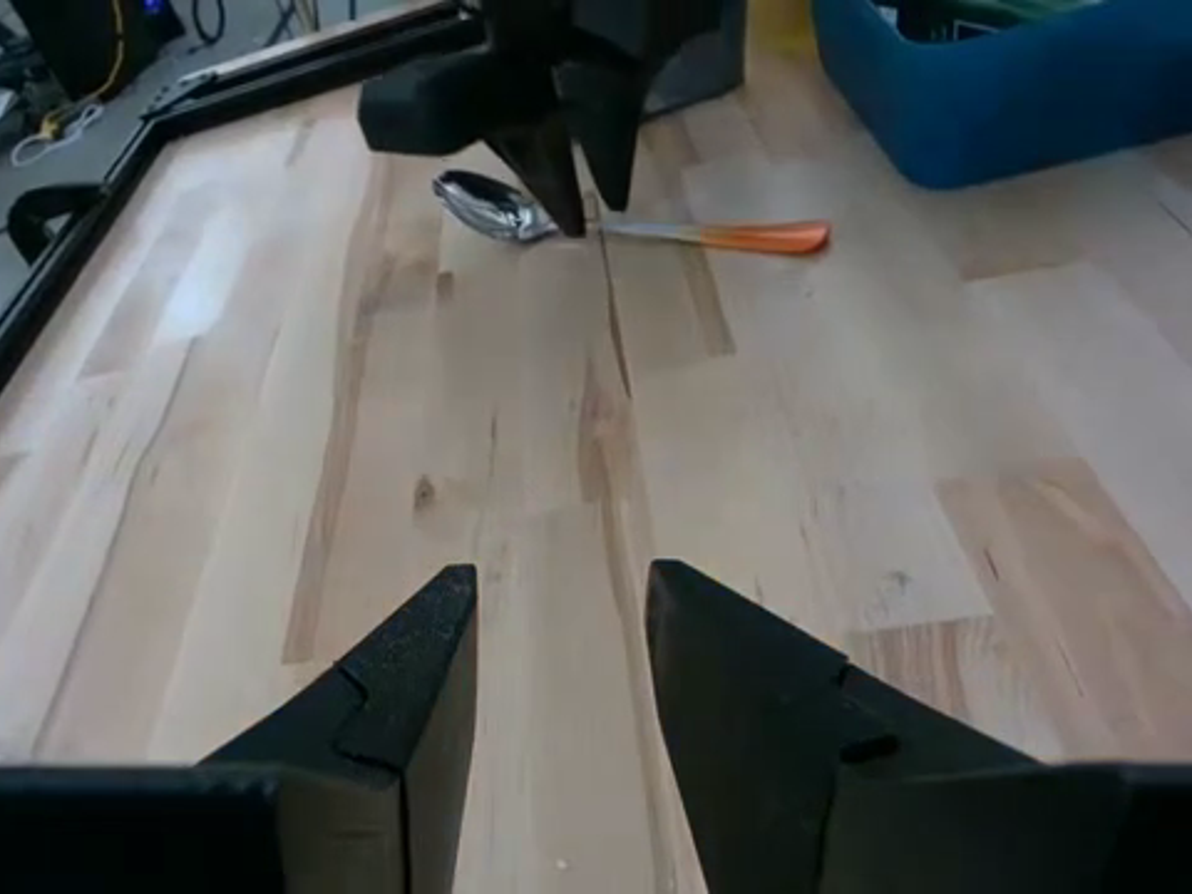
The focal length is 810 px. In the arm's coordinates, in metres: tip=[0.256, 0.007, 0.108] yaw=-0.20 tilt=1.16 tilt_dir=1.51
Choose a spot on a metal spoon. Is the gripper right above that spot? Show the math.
Metal spoon: pixel (495, 209)
Where the gripper would land: (682, 890)
Error right in the image ≈ -0.042 m
Error up in the image ≈ 0.328 m
Image right, in the arm's axes = (cos(yaw), sin(yaw)) = (cos(-0.20), sin(-0.20)) = (0.980, -0.199)
Image up, in the arm's axes = (-sin(yaw), cos(yaw)) = (0.199, 0.980)
Move = error right · image right + error up · image up = -0.042 · (0.980, -0.199) + 0.328 · (0.199, 0.980) = (0.024, 0.330) m
Goal = tip + move = (0.256, 0.007) + (0.024, 0.330) = (0.280, 0.337) m
Distance to move = √(0.024² + 0.330²) = 0.331 m
Lined up (within 0.02 m)? 0.331 ≥ 0.02, so no
